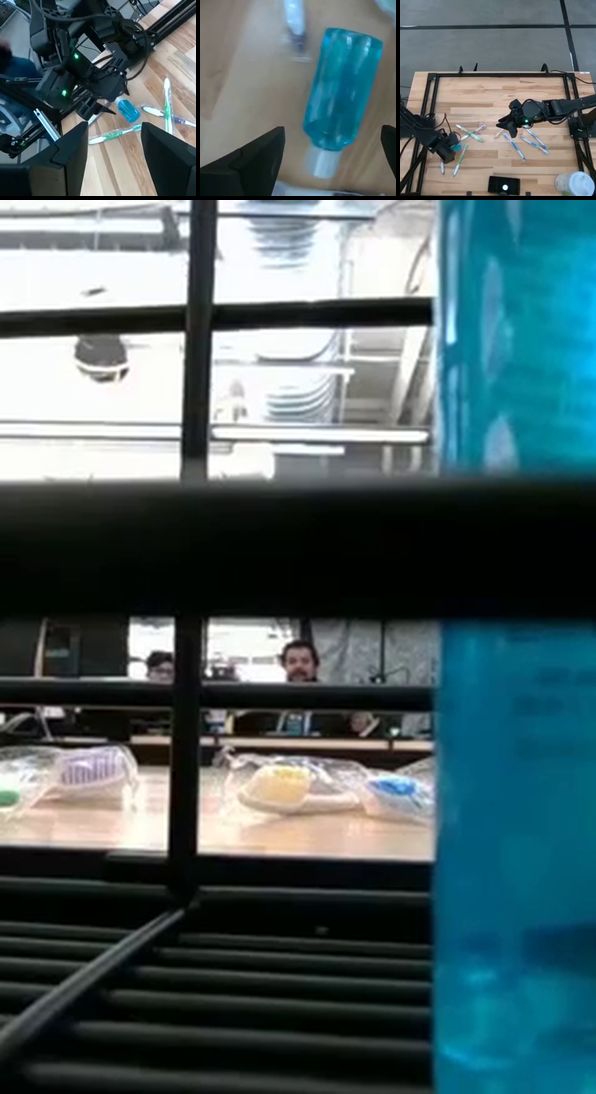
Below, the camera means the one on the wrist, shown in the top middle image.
Before grasping the blue bottle seen at [342, 89], what lateral and vertical alignment move is needed? [inches] Positive means left and down. Answer: [-0.1, -1.1]
